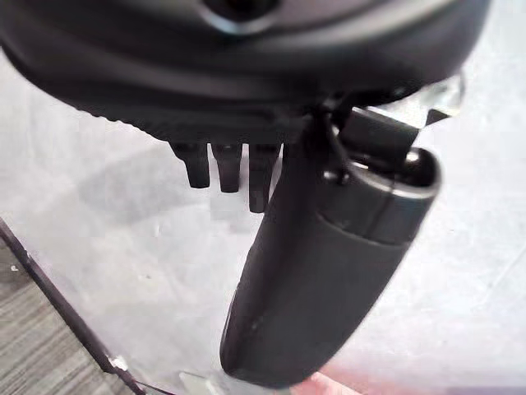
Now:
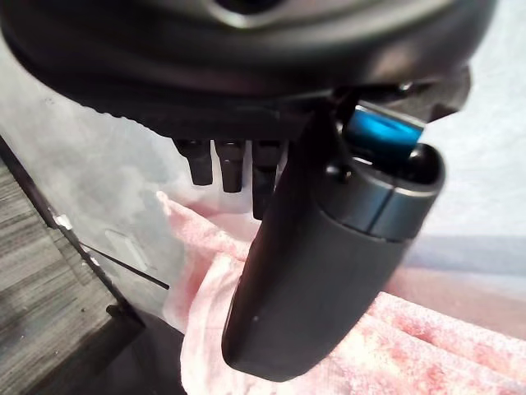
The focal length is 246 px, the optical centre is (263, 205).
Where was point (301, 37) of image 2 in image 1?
moved
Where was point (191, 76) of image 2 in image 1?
on the gripper
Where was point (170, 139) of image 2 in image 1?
moved
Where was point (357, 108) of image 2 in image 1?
on the gripper
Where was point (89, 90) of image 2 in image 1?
on the gripper
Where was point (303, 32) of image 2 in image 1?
moved
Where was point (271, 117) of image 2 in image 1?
on the gripper
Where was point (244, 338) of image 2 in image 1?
on the gripper
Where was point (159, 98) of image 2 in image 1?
on the gripper
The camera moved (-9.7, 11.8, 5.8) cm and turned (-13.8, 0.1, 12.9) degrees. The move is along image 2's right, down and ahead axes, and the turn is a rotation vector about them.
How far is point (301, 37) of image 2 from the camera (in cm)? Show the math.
Match in image 1: it moved, so can't triangulate
Depth: about 4.4 cm
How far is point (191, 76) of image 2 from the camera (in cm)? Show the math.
Match in image 1: it moves with the camera, so can't triangulate
Depth: about 4.7 cm
